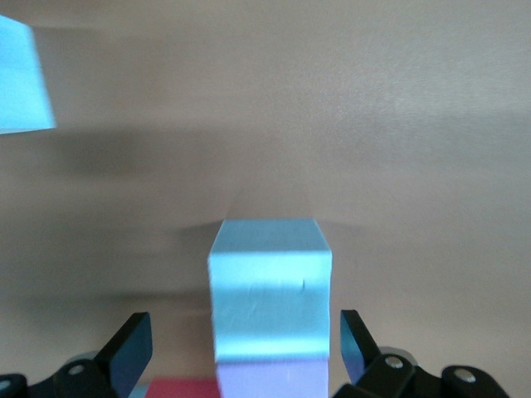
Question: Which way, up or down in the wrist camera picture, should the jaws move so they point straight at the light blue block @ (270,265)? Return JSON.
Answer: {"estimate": "up"}

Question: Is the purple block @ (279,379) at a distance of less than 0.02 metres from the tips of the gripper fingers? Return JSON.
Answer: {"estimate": false}

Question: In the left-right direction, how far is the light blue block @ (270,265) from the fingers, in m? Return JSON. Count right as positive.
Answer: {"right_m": 0.012}

